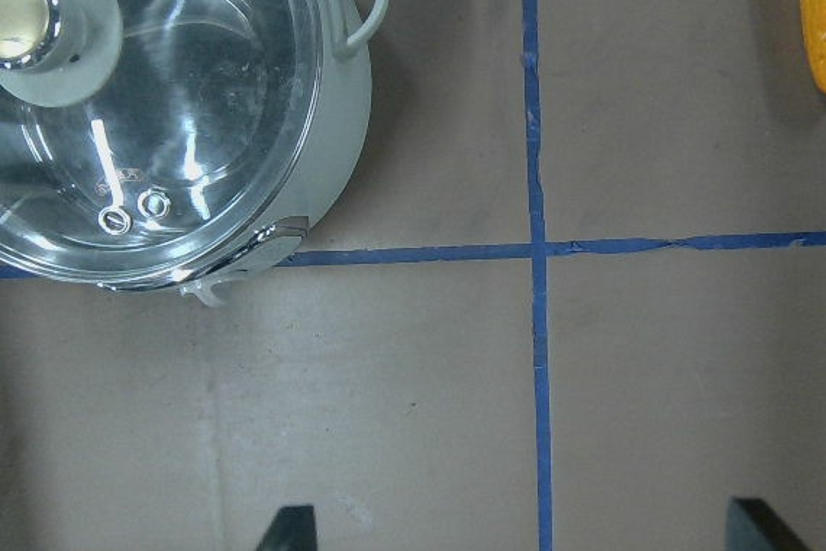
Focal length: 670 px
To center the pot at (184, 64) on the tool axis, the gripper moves 16.3 cm to the left and 15.1 cm up.
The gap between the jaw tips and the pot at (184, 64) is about 30.6 cm.
